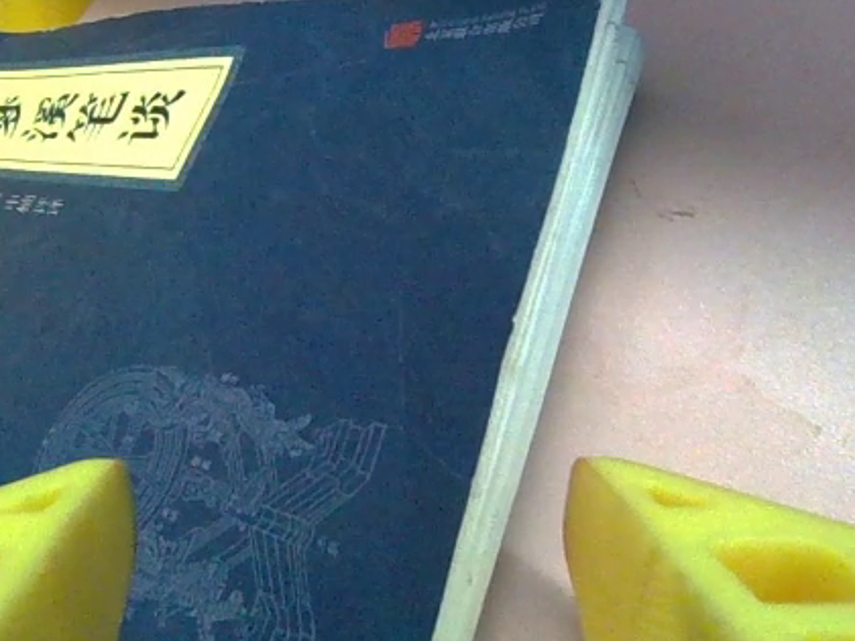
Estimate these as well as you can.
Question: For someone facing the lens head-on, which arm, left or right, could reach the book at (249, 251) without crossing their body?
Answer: right

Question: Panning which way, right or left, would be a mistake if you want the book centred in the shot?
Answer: right

